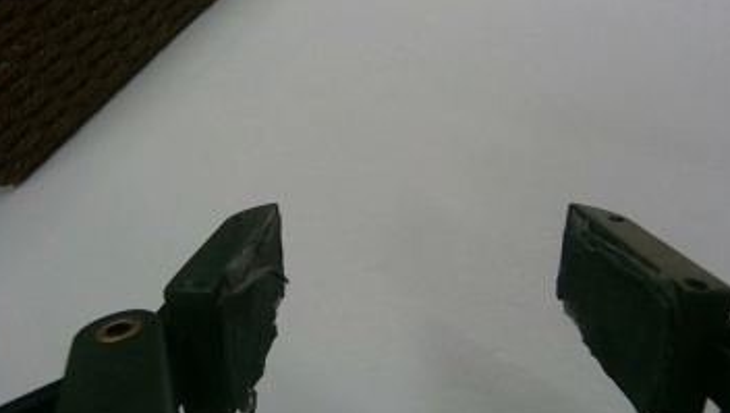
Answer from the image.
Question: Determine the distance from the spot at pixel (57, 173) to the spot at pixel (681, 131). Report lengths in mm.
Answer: 389 mm

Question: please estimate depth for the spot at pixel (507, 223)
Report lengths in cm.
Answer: 19.3 cm

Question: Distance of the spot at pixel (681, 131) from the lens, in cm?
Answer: 18.6 cm

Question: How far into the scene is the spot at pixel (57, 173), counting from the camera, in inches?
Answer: 13.2 in

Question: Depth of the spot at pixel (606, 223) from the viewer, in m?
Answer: 0.087 m

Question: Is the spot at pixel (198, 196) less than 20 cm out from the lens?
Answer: Nope

